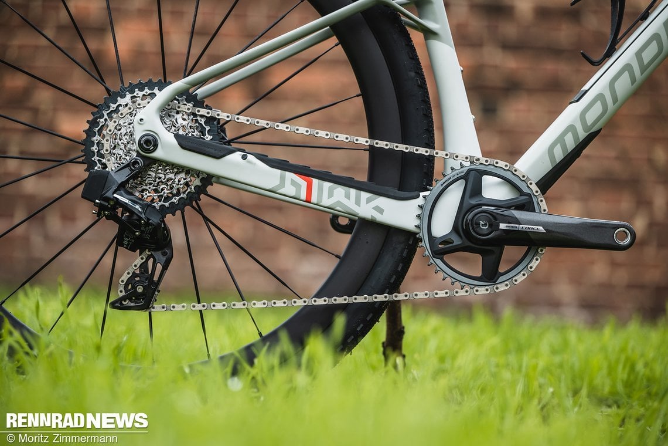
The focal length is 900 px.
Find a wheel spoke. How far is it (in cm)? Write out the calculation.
Position in the image: (196, 283)
Opposite edges: (182, 210), (209, 358)
Apparent size = √((209 - 182)² + (358 - 210)²) = 150 px
True size ≈ 19.4 cm
Distance from the camera = focal length · true size / apparent size = 900 · 19.4 / 150 = 116.4 cm
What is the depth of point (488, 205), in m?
1.087
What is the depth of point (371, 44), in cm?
109.3
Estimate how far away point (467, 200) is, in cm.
108.5
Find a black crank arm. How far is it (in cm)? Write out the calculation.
Position in the image: (545, 230)
Opposite edges: (464, 224), (634, 237)
Apparent size = √((634 - 464)² + (237 - 224)²) = 170 px
True size ≈ 20.5 cm
Distance from the camera = focal length · true size / apparent size = 900 · 20.5 / 170 = 108.5 cm
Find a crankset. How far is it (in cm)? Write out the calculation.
Position in the image: (502, 228)
Opposite edges: (420, 224), (634, 236)
Apparent size = √((634 - 420)² + (236 - 224)²) = 214 px
True size ≈ 26.0 cm
Distance from the camera = focal length · true size / apparent size = 900 · 26.0 / 214 = 109.3 cm
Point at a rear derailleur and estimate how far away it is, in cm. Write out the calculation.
Position in the image: (132, 233)
Opposite edges: (115, 168), (152, 305)
Apparent size = √((152 - 115)² + (305 - 168)²) = 142 px
True size ≈ 16.8 cm
Distance from the camera = focal length · true size / apparent size = 900 · 16.8 / 142 = 106.5 cm
